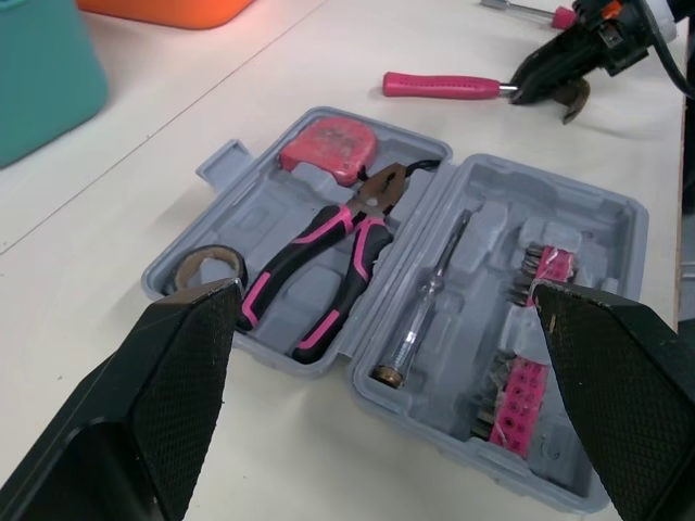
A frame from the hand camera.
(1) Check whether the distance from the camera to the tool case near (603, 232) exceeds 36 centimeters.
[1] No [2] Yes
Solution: 1
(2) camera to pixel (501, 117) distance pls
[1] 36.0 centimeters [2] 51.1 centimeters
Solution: 1
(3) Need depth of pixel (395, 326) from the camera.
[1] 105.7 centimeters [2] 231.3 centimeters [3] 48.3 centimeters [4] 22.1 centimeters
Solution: 4
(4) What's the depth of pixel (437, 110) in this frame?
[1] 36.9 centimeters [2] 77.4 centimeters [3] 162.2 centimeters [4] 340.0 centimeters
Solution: 1
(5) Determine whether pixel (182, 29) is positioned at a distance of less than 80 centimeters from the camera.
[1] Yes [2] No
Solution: 1
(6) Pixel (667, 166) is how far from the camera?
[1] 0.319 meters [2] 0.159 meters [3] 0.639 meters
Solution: 1
